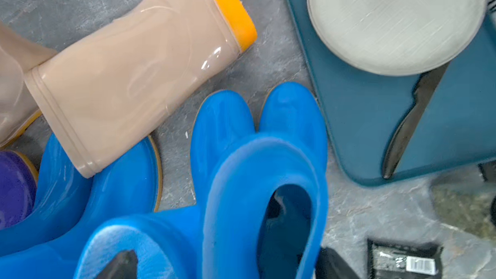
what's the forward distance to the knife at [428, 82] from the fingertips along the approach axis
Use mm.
254 mm along the approach axis.
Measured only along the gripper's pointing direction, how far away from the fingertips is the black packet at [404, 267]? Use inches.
Looks like 5.3 in.
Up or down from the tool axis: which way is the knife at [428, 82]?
Go down.
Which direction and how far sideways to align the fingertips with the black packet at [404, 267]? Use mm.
Estimate: 196 mm right.
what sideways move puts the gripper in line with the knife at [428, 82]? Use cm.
Best guess: 24.8 cm right.
